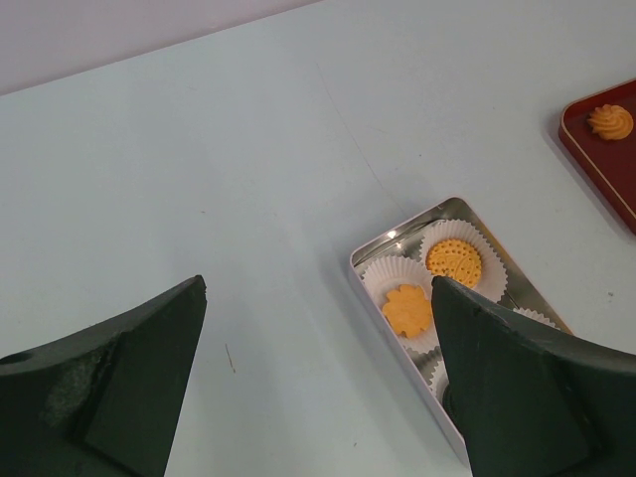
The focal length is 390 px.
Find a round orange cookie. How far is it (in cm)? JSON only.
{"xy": [453, 258], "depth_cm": 33.8}
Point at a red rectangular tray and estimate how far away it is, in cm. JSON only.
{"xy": [608, 161], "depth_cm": 38.4}
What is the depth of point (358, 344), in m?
0.330
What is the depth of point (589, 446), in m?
0.064
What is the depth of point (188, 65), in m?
0.453
